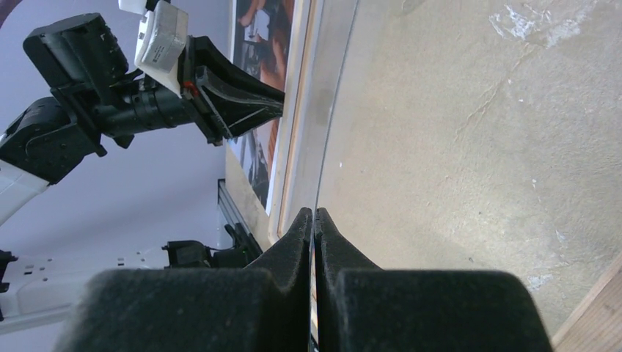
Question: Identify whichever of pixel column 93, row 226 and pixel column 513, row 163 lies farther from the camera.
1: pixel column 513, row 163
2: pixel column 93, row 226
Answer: 2

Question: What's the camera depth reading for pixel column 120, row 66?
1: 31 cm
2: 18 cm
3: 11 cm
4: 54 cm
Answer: 1

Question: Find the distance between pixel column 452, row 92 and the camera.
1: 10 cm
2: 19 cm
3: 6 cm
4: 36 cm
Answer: 2

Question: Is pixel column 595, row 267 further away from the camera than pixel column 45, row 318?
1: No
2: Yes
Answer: 1

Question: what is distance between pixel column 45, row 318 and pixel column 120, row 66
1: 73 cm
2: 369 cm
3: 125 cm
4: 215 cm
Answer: 1

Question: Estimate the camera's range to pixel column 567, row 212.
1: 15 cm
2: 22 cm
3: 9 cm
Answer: 1

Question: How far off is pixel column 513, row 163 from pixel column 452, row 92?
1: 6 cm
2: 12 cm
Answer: 1

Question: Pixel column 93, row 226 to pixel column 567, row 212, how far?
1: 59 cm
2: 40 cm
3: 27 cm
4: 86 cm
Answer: 4

